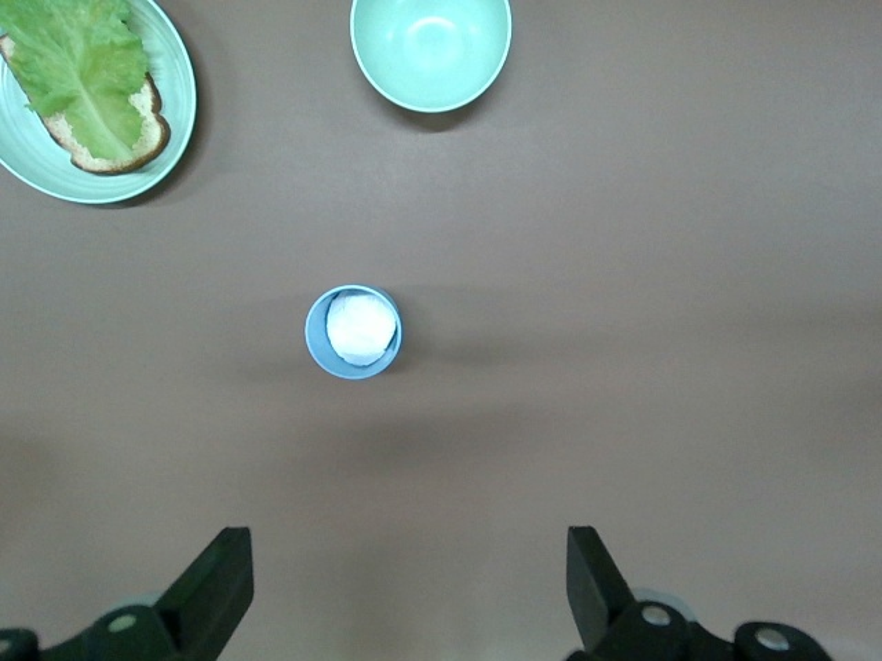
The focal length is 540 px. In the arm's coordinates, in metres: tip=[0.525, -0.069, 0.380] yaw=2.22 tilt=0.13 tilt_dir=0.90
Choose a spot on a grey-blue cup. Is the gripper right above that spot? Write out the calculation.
Grey-blue cup: at (320, 347)
Going straight down, the gripper lands at: (422, 314)
Offset right in the image ≈ -0.098 m
Offset up in the image ≈ -0.023 m
Image right, in the arm's axes = (cos(yaw), sin(yaw)) = (cos(2.22), sin(2.22)) = (-0.605, 0.797)
Image up, in the arm's axes = (-sin(yaw), cos(yaw)) = (-0.797, -0.605)
Move = offset right × image right + offset up × image up = -0.098 × (-0.605, 0.797) + (-0.023) × (-0.797, -0.605) = (0.078, -0.064) m
Goal = tip + move = (0.525, -0.069) + (0.078, -0.064) = (0.603, -0.133) m
Length of the move = √(0.078² + (-0.064)²) = 0.101 m
Lined up (within 0.02 m)? 0.101 ≥ 0.02, so no
